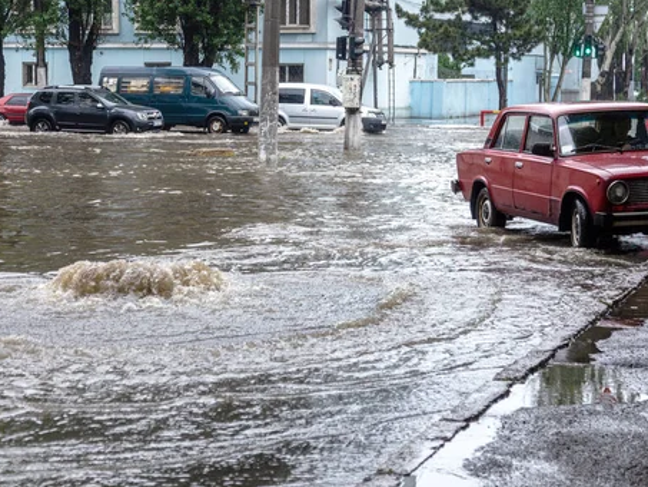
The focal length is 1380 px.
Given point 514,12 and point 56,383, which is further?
point 514,12

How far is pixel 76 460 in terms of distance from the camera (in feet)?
19.3

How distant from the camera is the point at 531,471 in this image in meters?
5.62

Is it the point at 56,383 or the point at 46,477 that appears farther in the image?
the point at 56,383

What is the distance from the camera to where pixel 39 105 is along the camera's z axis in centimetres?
4384

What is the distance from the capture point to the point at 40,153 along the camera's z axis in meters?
31.0

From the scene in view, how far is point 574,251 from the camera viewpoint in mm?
13083

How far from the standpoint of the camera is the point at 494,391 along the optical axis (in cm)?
709

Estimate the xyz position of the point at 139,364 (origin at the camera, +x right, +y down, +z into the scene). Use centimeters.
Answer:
(-106, 69, 795)

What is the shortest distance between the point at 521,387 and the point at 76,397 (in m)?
2.32

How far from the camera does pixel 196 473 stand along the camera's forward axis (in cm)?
568

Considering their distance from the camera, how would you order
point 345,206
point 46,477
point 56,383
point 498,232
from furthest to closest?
point 345,206
point 498,232
point 56,383
point 46,477

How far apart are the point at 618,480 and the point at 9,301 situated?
5870mm

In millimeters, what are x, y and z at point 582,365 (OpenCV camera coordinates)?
(1474, 696, 7869)

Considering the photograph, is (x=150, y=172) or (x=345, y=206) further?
(x=150, y=172)

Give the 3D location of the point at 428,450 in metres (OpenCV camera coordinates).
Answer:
(0.45, 0.89, 5.92)

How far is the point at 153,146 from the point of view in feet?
113

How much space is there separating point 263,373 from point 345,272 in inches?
162

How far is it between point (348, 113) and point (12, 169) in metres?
10.4

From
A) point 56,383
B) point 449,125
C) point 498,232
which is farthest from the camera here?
point 449,125

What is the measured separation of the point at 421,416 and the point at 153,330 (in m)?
2.85

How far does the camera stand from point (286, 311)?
9778mm

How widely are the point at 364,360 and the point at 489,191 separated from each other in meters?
7.32
